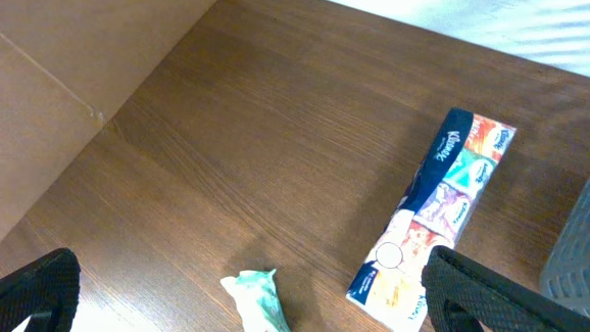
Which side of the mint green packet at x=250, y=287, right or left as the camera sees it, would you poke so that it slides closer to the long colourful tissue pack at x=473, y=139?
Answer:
left
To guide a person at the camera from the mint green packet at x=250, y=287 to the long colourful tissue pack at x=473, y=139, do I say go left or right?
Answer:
right
